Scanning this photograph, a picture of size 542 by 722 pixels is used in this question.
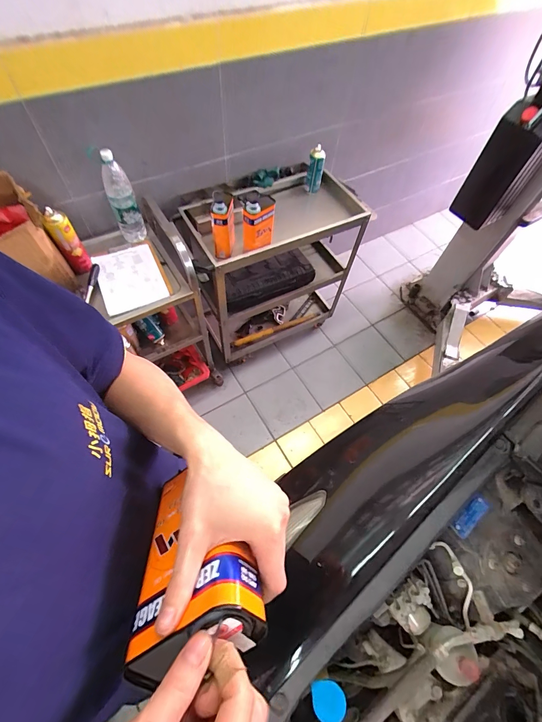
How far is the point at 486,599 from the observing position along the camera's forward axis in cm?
68.7

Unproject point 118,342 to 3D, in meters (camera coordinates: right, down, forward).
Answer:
(-0.199, -0.024, 0.422)

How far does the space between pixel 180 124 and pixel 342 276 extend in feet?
3.092

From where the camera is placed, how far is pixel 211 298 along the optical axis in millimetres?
1608

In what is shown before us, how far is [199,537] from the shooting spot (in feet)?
0.905

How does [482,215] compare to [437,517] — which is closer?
[437,517]

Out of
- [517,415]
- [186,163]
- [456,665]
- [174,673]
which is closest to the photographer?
[174,673]

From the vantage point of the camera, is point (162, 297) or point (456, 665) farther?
point (162, 297)

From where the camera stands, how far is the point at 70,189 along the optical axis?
44.37 inches

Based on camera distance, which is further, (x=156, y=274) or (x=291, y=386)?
(x=291, y=386)

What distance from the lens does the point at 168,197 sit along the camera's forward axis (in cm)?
131.9

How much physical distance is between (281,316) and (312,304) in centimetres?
20.3

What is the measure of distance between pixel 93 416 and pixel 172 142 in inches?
51.33

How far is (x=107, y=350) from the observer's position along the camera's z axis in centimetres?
40.0

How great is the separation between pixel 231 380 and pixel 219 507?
153.7cm

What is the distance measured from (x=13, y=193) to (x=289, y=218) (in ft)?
3.224

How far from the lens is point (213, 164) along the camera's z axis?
1.359 metres

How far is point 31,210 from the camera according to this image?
90.2cm

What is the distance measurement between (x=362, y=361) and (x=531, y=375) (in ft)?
3.793

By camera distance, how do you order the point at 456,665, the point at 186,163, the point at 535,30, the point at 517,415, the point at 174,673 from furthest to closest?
the point at 535,30, the point at 186,163, the point at 517,415, the point at 456,665, the point at 174,673

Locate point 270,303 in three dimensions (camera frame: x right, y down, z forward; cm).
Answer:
(-0.4, -27.1, 153.3)

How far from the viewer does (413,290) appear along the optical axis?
7.235ft

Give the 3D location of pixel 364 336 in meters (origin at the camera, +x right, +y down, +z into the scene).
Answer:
(0.598, -0.155, 2.078)
